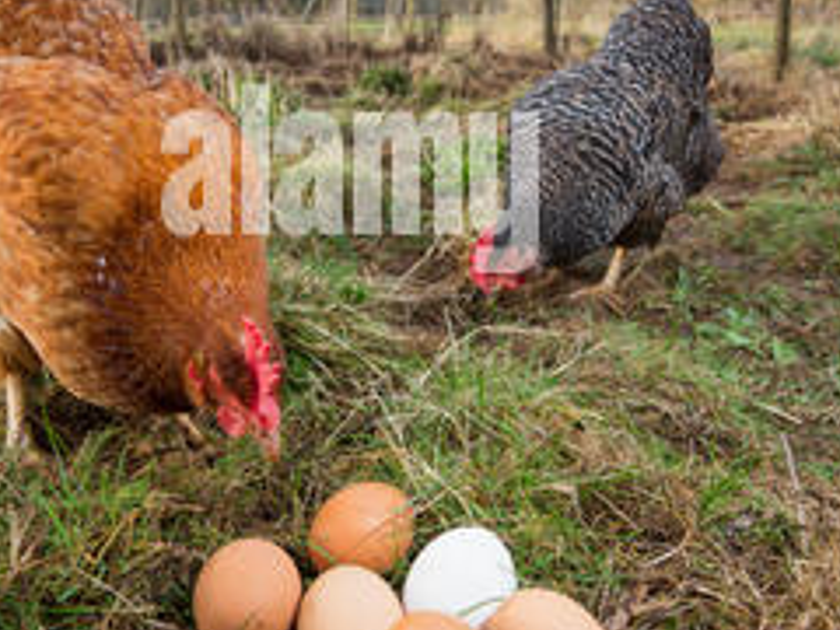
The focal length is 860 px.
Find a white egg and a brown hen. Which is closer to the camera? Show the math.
White egg: pixel (463, 575), depth: about 36.1 cm
Brown hen: pixel (92, 190), depth: about 41.1 cm
Comparison: 36.1 < 41.1
Answer: white egg
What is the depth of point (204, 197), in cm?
42.8
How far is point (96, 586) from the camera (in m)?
0.346
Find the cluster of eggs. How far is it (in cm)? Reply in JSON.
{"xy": [418, 628], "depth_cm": 32.1}
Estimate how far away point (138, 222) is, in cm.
41.2
